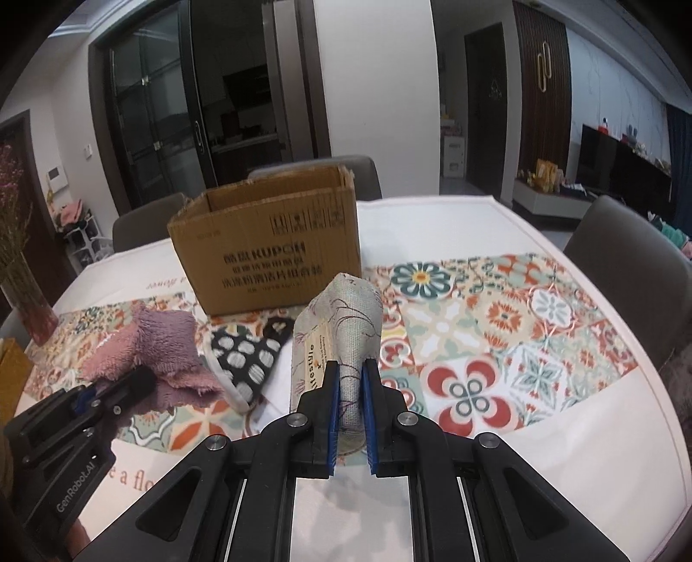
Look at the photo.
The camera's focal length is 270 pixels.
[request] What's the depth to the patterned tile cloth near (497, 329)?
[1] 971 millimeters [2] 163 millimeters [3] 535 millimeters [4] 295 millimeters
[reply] 4
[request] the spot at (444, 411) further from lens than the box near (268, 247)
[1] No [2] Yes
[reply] 1
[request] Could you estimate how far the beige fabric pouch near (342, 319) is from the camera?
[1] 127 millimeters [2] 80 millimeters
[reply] 1
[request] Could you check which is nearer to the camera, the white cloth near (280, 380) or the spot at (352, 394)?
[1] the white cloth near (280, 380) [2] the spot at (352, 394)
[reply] 2
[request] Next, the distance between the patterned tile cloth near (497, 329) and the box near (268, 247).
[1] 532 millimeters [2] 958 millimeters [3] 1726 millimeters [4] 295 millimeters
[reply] 4
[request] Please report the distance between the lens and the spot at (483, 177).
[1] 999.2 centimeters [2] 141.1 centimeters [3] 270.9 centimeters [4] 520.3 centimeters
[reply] 3
